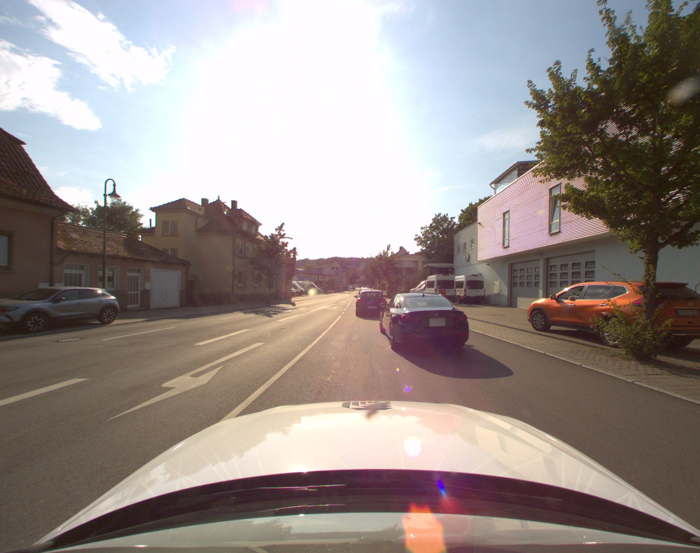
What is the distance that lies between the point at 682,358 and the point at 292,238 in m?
28.5

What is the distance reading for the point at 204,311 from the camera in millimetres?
19843

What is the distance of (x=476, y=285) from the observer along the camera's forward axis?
89.2 ft

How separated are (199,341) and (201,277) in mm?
22061

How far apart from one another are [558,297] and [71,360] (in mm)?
12884

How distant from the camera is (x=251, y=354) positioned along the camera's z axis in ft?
22.9

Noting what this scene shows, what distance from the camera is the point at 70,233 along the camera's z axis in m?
16.6

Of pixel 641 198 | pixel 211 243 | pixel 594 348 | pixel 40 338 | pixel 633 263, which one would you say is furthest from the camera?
pixel 211 243

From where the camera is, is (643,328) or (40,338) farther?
(40,338)

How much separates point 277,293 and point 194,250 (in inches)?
451

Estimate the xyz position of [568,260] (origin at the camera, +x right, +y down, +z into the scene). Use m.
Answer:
(12.87, -0.94, 17.17)

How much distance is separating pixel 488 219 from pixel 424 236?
60.0 ft

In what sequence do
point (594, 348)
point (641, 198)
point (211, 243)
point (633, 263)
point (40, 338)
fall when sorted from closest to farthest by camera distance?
point (641, 198) → point (594, 348) → point (40, 338) → point (633, 263) → point (211, 243)

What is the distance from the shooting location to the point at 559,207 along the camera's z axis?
26.1 ft

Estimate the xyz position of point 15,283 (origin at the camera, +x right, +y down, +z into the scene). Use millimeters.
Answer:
(-13735, 310, 12951)

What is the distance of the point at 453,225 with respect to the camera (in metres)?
43.5

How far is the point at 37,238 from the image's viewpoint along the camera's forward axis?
1373cm

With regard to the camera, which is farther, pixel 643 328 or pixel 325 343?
pixel 325 343

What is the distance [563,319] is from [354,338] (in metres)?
6.34

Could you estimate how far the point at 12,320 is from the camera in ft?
33.2

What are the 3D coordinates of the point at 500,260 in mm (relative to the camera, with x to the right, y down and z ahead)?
(13115, -1357, 25586)

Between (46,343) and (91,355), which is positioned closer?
(91,355)

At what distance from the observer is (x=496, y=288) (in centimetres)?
2610
